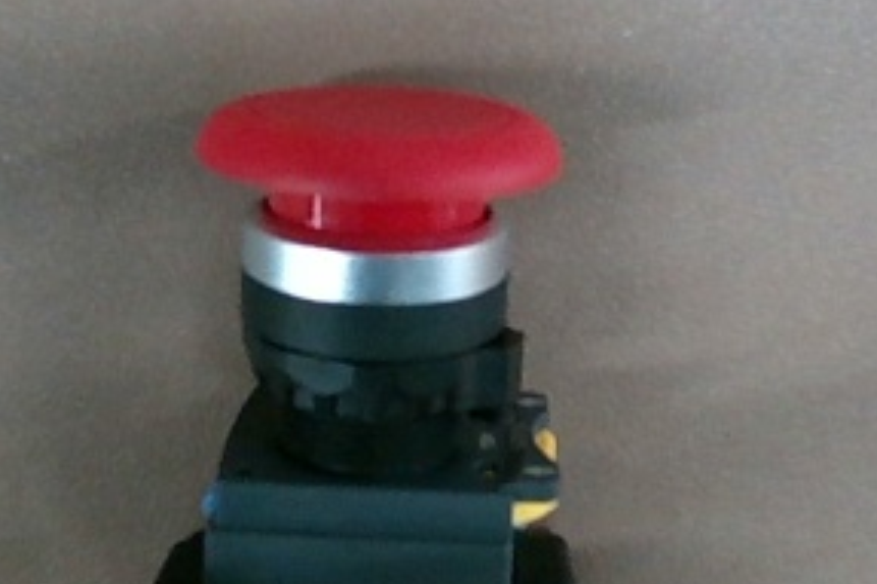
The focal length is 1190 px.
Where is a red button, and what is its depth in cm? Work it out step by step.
Pixel: (365, 166)
Endpoints: (209, 168), (560, 168)
Size in pixels = 560 - 209 = 351 px
Real size: about 3.8 cm
Distance from the camera = focal length * real size / size in pixels = 1190 * 3.8 / 351 = 12.9 cm
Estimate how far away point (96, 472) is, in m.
0.154
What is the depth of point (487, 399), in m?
0.130
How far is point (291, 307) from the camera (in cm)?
12.4
